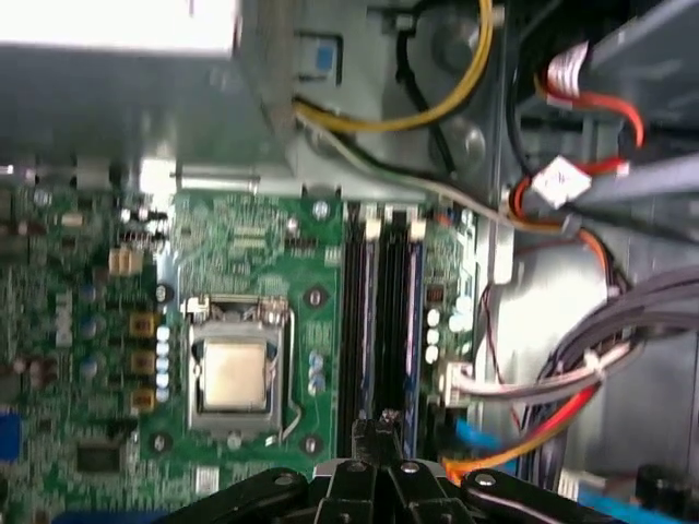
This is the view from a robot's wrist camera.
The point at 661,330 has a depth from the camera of 161 mm.
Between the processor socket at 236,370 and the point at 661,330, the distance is 180 mm.
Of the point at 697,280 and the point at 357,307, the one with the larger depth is the point at 357,307.
